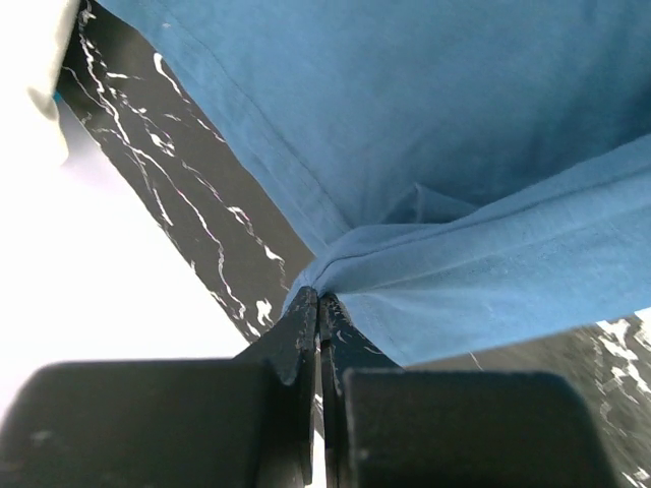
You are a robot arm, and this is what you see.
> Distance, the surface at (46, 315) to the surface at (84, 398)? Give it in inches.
The distance is about 12.0 inches.
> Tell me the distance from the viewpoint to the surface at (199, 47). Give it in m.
Somewhere near 0.208 metres.
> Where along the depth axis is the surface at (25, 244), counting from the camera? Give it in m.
About 0.284 metres.
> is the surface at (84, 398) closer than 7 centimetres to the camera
yes
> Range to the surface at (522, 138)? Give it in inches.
Roughly 6.2 inches from the viewpoint.
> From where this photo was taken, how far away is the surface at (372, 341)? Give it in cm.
It's roughly 9.3 centimetres from the lens.
